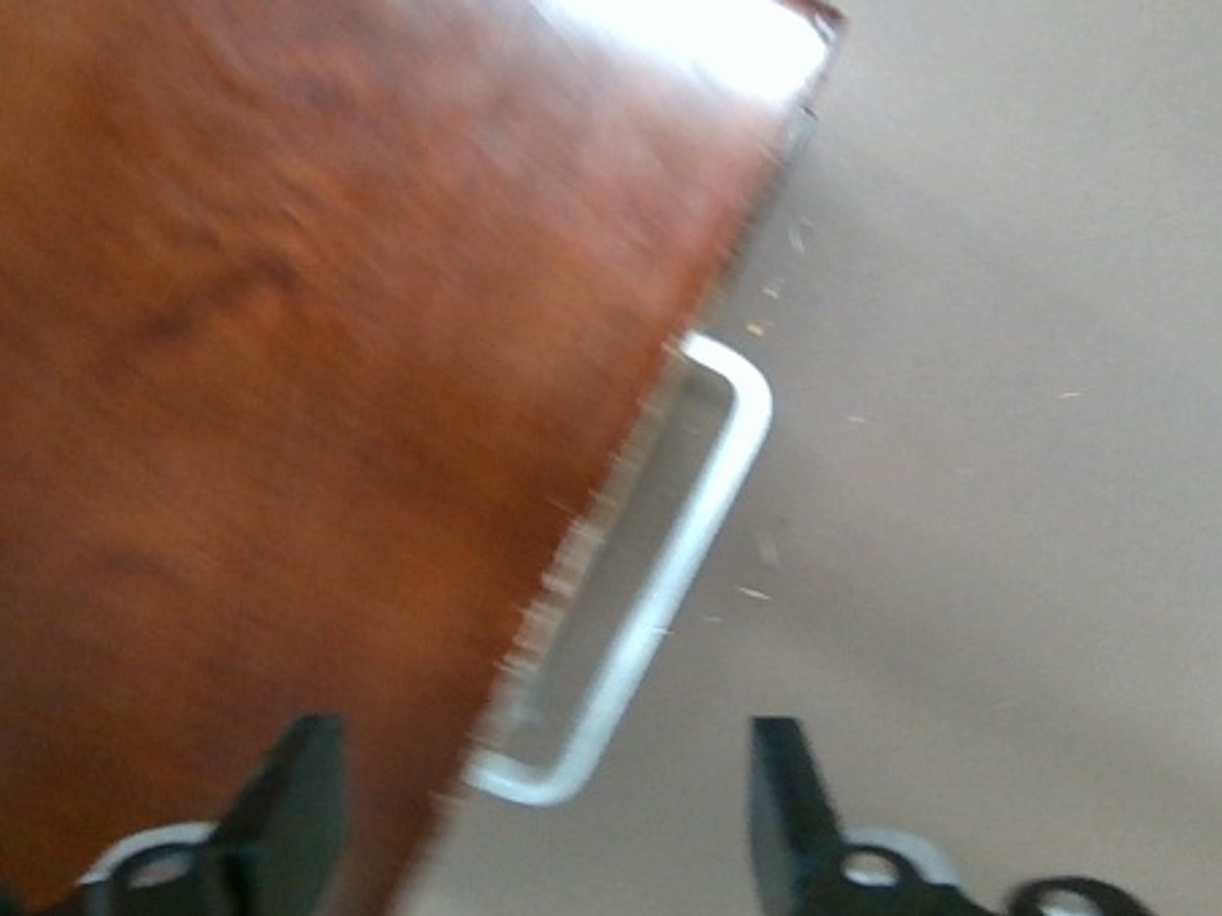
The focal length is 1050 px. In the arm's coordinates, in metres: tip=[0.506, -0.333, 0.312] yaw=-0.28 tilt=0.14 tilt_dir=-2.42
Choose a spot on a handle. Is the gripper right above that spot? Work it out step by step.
Handle: pixel (535, 784)
Where the gripper would land: (598, 528)
Error right in the picture ≈ -0.051 m
Error up in the picture ≈ -0.205 m
Picture right, in the arm's axes = (cos(yaw), sin(yaw)) = (cos(-0.28), sin(-0.28)) = (0.961, -0.276)
Picture up, in the arm's axes = (-sin(yaw), cos(yaw)) = (0.276, 0.961)
Move = error right * picture right + error up * picture up = -0.051 * (0.961, -0.276) + (-0.205) * (0.276, 0.961) = (-0.106, -0.183) m
New position = tip + move = (0.506, -0.333) + (-0.106, -0.183) = (0.400, -0.516) m
Length of the move = sqrt((-0.106)^2 + (-0.183)^2) = 0.211 m
Lined up (within 0.02 m)? 0.211 >= 0.02, so no
